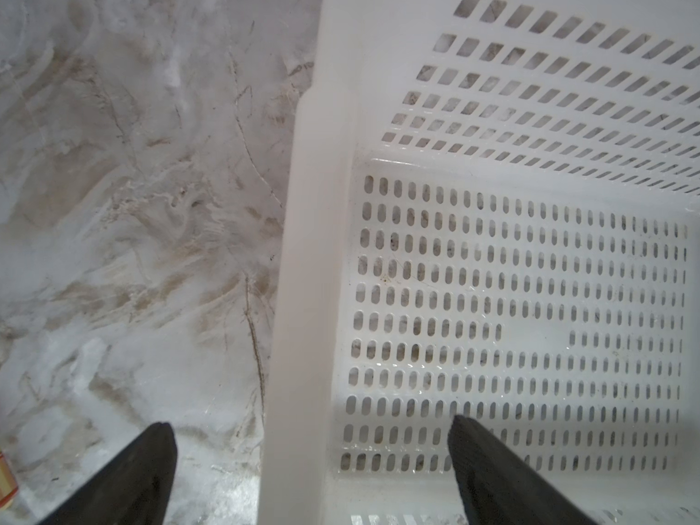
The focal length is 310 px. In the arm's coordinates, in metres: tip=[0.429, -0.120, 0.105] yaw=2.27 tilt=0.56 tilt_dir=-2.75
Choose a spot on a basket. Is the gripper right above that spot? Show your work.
Basket: pixel (521, 226)
Going straight down, the gripper lands at: (314, 433)
Error right in the picture ≈ 0.150 m
Error up in the picture ≈ 0.076 m
Picture right, in the arm's axes = (cos(yaw), sin(yaw)) = (cos(2.27), sin(2.27)) = (-0.644, 0.765)
Picture up, in the arm's axes = (-sin(yaw), cos(yaw)) = (-0.765, -0.644)
Move = error right · picture right + error up · picture up = 0.150 · (-0.644, 0.765) + 0.076 · (-0.765, -0.644) = (-0.155, 0.066) m
New position = tip + move = (0.429, -0.120) + (-0.155, 0.066) = (0.274, -0.054) m
Length of the move = √((-0.155)² + 0.066²) = 0.168 m
Lined up (within 0.02 m)? 0.168 ≥ 0.02, so no
